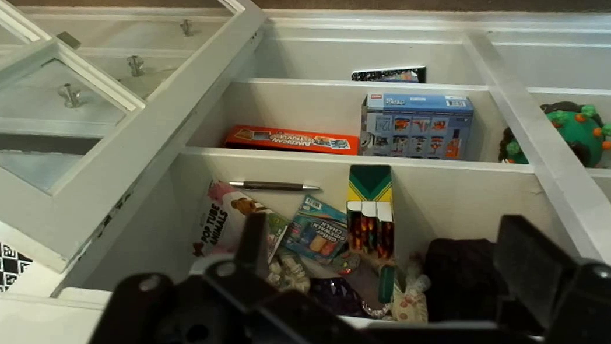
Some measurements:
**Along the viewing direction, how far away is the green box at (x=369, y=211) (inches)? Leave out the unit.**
20

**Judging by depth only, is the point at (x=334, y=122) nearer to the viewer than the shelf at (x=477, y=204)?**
no

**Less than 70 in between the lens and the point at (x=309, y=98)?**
yes

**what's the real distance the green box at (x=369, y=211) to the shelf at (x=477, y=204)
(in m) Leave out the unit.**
0.20

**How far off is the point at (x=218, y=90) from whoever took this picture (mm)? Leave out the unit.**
784

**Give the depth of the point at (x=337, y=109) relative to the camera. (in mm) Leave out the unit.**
875

